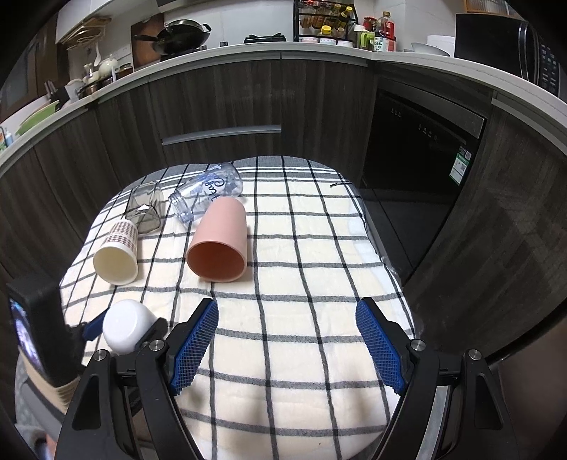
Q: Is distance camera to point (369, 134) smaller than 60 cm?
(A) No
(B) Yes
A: (A) No
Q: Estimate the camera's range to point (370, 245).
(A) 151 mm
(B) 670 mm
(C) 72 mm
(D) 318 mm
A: (D) 318 mm
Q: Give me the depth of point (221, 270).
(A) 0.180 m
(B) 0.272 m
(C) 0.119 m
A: (B) 0.272 m
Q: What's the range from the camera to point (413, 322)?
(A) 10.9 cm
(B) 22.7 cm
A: (B) 22.7 cm
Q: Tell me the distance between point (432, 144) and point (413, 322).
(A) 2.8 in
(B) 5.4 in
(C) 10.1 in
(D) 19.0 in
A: (D) 19.0 in
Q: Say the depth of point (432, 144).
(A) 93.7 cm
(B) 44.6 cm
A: (B) 44.6 cm
